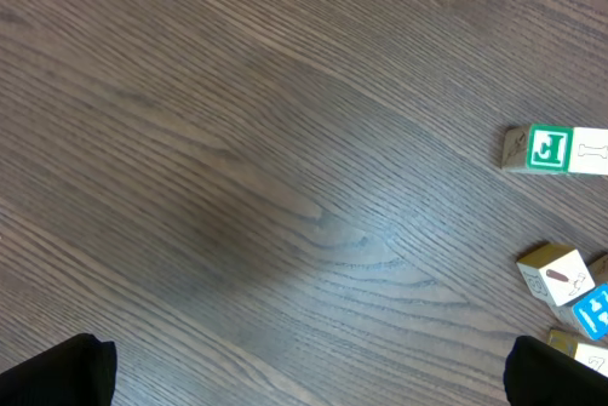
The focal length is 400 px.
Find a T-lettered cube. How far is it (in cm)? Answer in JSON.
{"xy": [554, 268], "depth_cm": 27.0}
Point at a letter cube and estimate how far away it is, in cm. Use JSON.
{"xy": [545, 149], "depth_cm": 26.3}
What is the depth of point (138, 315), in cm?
29.7
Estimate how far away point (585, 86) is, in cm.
29.4
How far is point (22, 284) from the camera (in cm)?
29.3
